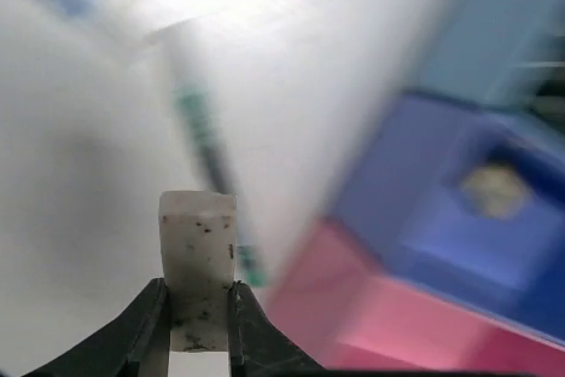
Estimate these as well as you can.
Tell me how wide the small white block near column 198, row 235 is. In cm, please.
Just about 1.9 centimetres.

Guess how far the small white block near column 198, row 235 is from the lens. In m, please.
Somewhere near 0.124 metres.

